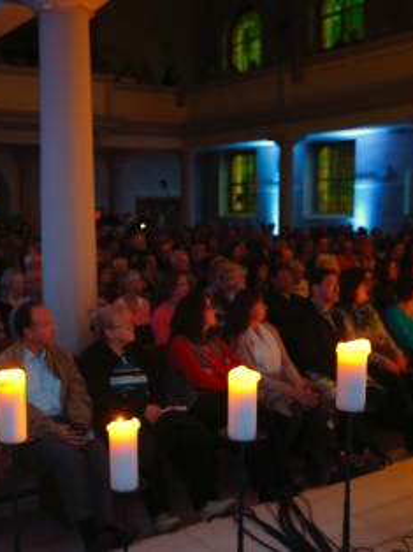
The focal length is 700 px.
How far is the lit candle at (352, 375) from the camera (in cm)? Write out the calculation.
Endpoints: (353, 340), (352, 413)
Physical size ≈ 26.7 cm
Size in pixels = sqrt((353 - 352)^2 + (413 - 340)^2) = 73 px
Depth = focal length * physical size / size in pixels = 700 * 26.7 / 73 = 256.0 cm
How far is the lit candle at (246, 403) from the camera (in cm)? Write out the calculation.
Endpoints: (244, 365), (243, 442)
Physical size ≈ 26.6 cm
Size in pixels = sqrt((244 - 243)^2 + (442 - 365)^2) = 77 px
Depth = focal length * physical size / size in pixels = 700 * 26.6 / 77 = 241.8 cm
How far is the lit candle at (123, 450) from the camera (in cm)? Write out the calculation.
Endpoints: (123, 418), (121, 492)
Physical size ≈ 27.4 cm
Size in pixels = sqrt((123 - 121)^2 + (492 - 418)^2) = 74 px
Depth = focal length * physical size / size in pixels = 700 * 27.4 / 74 = 259.2 cm
